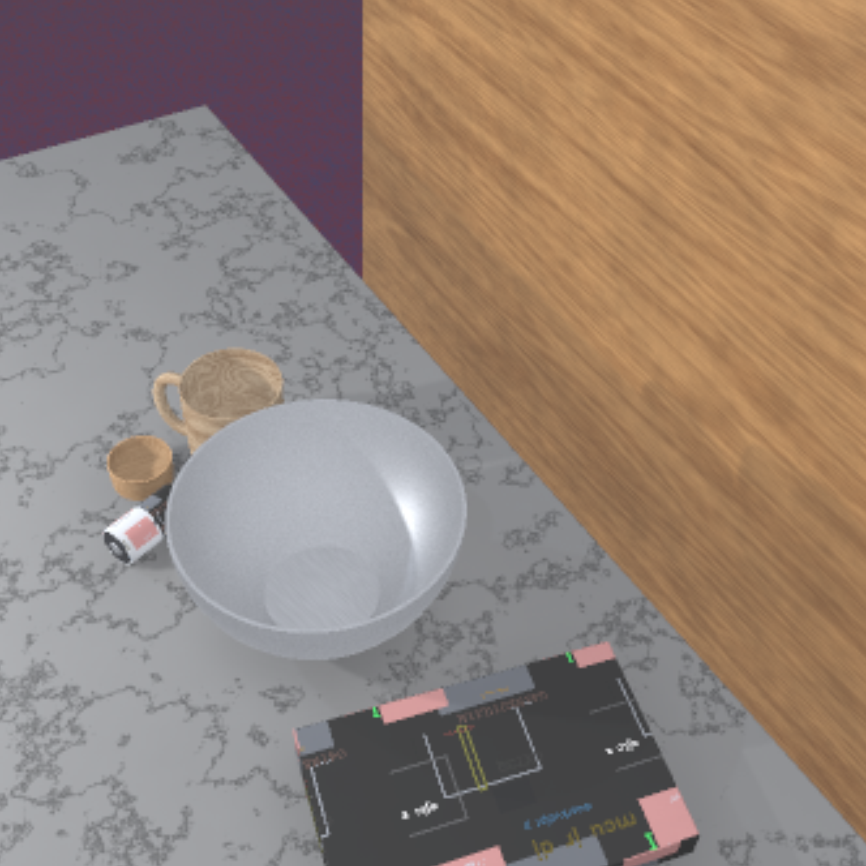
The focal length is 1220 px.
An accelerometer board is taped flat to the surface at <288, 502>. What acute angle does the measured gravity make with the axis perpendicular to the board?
50 degrees.
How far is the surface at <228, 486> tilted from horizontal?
65 degrees.
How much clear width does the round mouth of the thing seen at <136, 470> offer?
4.8 cm.
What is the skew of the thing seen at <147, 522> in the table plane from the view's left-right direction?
50 degrees.
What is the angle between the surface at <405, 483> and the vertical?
28 degrees.
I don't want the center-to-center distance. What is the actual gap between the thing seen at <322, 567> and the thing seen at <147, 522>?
4.6 cm.
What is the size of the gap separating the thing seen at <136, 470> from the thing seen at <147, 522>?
0.9 cm.
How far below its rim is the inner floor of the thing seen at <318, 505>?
10.3 cm.
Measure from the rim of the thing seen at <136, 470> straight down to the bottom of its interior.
2.1 cm.
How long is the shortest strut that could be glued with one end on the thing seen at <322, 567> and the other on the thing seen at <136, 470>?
8.0 cm.
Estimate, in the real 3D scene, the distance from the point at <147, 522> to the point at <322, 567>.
13.6 cm.
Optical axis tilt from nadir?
42 degrees.
